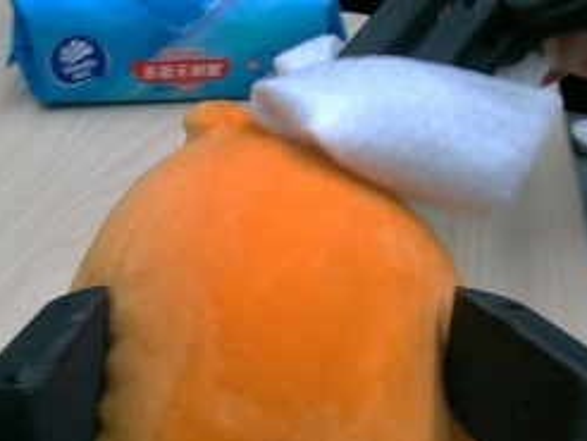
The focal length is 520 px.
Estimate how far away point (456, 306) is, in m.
0.093
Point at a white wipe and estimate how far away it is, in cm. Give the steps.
Position in the image: (433, 127)
Edges: (254, 92), (535, 157)
Size in the image = √((535 - 254)² + (157 - 92)²) = 288 px
True size ≈ 5.8 cm
Distance = focal length · true size / size in the image = 520 · 5.8 / 288 = 10.5 cm
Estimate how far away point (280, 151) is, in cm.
10.1
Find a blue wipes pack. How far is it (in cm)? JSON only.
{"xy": [106, 51], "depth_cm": 30.2}
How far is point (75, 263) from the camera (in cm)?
24.1
